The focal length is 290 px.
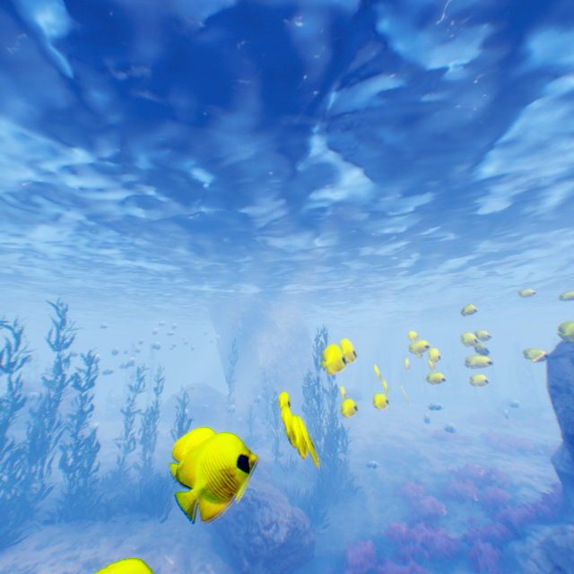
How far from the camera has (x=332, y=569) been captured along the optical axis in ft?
34.2

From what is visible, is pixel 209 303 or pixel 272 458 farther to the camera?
pixel 209 303

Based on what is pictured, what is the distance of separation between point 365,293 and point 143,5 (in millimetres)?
28280

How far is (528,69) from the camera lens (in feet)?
24.0

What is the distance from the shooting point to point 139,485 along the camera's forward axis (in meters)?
11.9

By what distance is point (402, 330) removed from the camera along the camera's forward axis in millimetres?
67750

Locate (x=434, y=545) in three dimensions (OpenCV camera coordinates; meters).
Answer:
(5.58, 9.78, 10.85)

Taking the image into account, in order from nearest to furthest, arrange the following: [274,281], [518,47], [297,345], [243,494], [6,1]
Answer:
1. [6,1]
2. [518,47]
3. [243,494]
4. [274,281]
5. [297,345]

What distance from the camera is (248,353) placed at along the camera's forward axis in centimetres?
3052

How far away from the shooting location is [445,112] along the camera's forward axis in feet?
28.0

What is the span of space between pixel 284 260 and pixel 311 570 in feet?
52.3

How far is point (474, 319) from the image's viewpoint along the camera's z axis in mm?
51750

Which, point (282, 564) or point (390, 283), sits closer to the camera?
point (282, 564)

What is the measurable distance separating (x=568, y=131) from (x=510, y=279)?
20.9m

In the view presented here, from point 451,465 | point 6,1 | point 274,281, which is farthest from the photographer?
point 274,281

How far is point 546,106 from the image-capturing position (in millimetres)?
8391

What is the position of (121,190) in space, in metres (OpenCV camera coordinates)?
(-6.99, -4.07, 12.12)

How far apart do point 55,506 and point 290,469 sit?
1086cm

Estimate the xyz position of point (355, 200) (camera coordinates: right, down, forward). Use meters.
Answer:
(3.14, -3.96, 13.12)

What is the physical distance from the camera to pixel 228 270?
22609 mm

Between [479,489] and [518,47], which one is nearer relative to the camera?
[518,47]

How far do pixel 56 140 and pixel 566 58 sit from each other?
47.9ft

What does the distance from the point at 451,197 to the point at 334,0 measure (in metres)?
9.83
